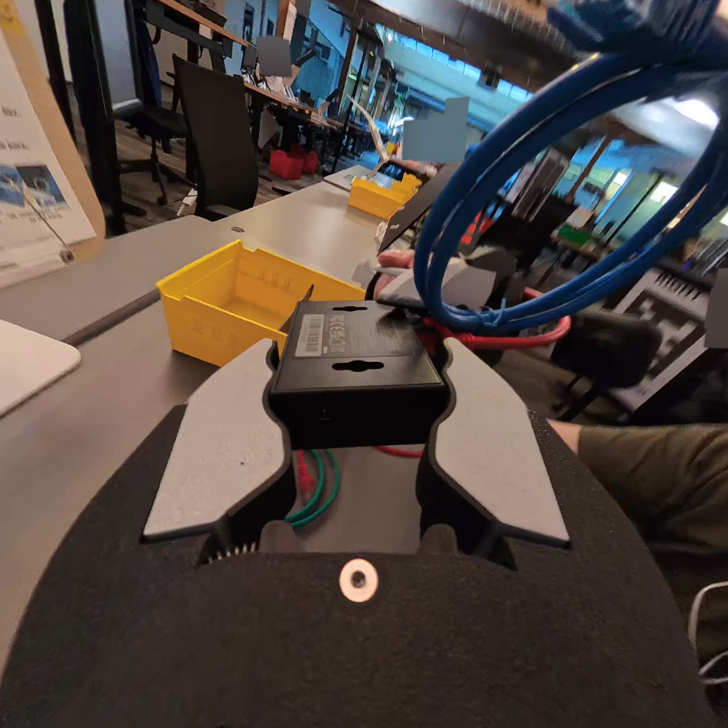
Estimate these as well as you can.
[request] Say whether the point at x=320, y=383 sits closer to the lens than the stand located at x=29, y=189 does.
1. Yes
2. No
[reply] 1
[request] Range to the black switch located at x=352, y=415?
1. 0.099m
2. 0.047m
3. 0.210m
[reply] 1
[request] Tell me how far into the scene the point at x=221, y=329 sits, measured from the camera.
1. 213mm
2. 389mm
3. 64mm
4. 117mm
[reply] 2
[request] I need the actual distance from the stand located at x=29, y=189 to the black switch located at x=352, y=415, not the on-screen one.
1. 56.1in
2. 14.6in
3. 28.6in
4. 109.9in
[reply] 2
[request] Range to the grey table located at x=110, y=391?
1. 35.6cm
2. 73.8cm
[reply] 1
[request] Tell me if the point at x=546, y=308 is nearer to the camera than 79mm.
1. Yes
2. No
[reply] 2
